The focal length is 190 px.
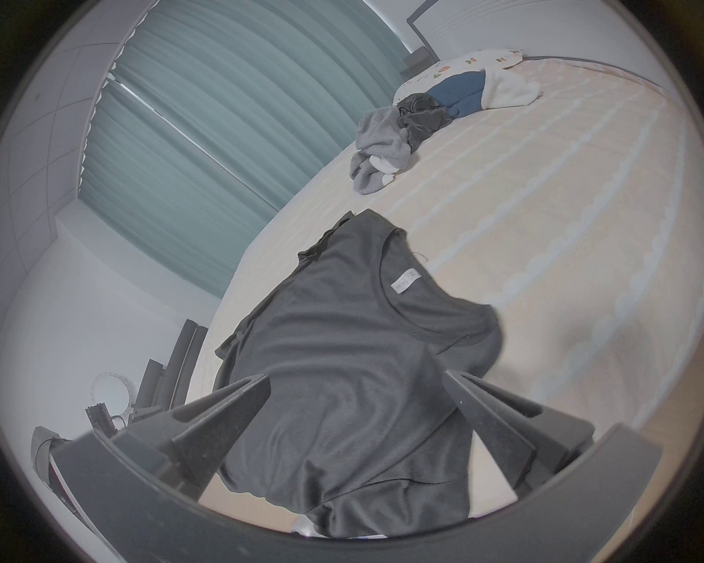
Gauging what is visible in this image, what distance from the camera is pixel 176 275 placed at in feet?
6.358

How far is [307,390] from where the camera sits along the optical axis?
216mm

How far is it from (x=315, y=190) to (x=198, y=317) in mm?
2324

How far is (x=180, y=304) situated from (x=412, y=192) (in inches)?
109.28

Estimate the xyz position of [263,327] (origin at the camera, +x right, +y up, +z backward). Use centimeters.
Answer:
(-19.5, -10.2, -39.2)

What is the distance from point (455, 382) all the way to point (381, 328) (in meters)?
0.123

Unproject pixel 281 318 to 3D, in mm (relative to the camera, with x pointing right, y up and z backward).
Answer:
(-139, -73, -358)

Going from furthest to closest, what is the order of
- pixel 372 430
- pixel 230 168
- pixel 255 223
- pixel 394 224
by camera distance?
1. pixel 255 223
2. pixel 230 168
3. pixel 394 224
4. pixel 372 430

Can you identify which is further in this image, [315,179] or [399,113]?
[315,179]

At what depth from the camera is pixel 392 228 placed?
10.33 inches

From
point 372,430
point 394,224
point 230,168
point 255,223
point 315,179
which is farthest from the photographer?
point 255,223

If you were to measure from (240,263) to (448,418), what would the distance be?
1499 mm

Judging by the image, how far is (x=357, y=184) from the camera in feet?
1.370

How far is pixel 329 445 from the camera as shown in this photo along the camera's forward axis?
15.0cm

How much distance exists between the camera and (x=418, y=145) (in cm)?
39.0

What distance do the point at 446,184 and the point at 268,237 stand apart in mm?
964

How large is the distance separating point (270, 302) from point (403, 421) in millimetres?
398

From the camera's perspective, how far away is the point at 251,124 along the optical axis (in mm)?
1086

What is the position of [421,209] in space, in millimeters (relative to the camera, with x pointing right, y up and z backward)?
(103, 106, -260)

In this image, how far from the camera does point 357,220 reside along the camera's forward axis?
0.333m

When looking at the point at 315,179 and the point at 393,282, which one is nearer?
the point at 393,282

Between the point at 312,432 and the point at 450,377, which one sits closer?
the point at 450,377

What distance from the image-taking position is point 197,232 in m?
1.634
